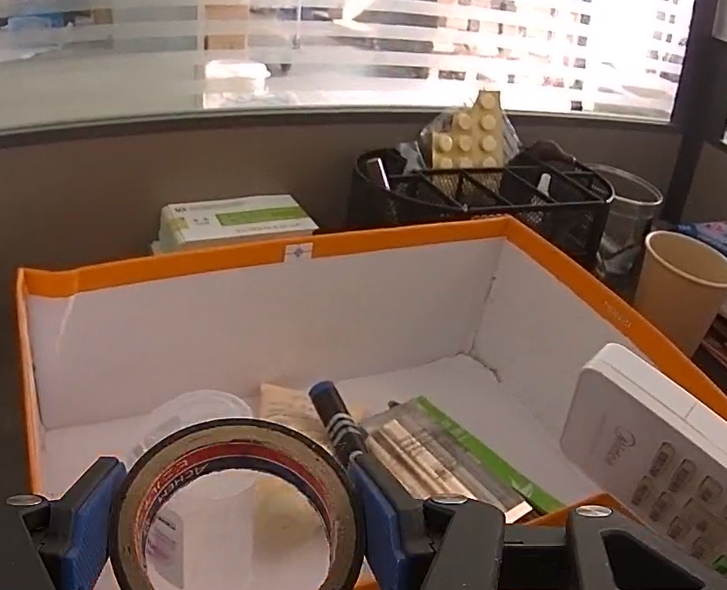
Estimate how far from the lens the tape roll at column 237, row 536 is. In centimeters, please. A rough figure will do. Somewhere near 29cm.
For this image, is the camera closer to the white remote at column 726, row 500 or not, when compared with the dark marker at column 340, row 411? Yes.
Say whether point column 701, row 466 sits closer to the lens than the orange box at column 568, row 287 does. Yes.
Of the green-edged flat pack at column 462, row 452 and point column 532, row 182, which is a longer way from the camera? I think point column 532, row 182.
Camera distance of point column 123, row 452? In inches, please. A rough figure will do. The camera is 13in from point column 123, row 452.
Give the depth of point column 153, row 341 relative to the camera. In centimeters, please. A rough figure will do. 32cm, roughly.
